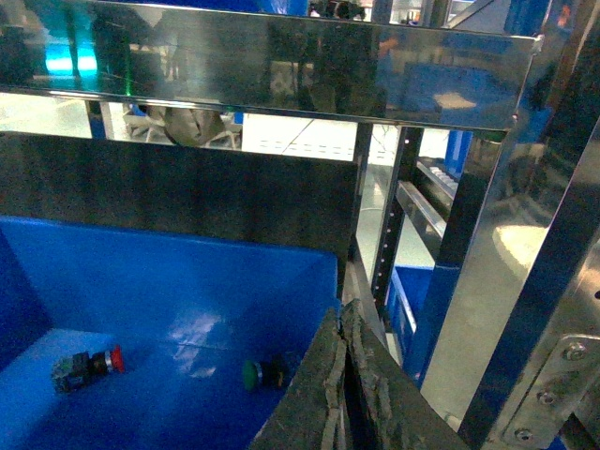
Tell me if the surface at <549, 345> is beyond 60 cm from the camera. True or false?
false
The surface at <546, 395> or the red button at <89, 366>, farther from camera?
red button at <89, 366>
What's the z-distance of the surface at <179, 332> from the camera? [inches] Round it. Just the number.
21
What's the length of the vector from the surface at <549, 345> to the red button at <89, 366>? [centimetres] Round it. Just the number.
49
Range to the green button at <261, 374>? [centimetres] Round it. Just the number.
46
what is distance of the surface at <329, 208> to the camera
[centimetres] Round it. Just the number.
48
